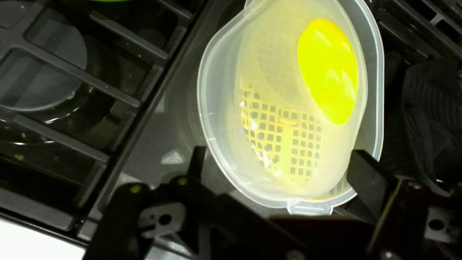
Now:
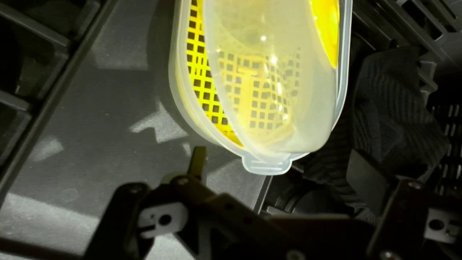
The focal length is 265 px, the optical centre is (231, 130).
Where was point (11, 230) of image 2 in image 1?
hidden
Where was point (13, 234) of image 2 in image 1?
hidden
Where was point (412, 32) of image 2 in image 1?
[448, 48]
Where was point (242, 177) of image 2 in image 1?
hidden
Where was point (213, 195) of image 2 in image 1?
on the gripper
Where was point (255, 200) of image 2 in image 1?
hidden
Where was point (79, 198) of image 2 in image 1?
hidden
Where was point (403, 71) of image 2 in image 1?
[444, 81]
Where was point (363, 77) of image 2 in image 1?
[406, 85]
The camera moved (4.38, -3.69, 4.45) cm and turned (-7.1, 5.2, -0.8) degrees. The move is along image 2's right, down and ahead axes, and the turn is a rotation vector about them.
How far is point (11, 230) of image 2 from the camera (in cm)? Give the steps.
Same point in image 1: hidden, so can't triangulate
Depth ≈ 20.4 cm
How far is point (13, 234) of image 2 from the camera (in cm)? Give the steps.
Same point in image 1: hidden, so can't triangulate
Depth ≈ 20.5 cm
